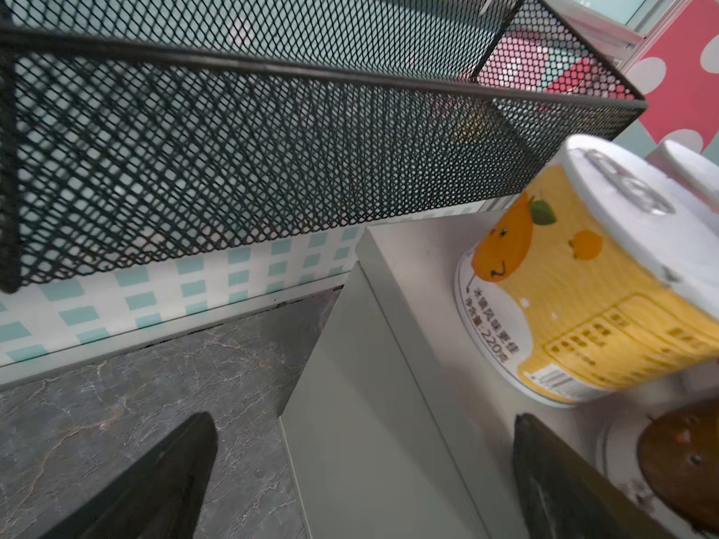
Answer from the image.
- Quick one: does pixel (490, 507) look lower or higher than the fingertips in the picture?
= lower
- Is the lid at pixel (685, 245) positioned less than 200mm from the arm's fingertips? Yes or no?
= yes
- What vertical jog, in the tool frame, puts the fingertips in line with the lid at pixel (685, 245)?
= up by 51mm
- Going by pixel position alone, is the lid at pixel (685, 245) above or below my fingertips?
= above
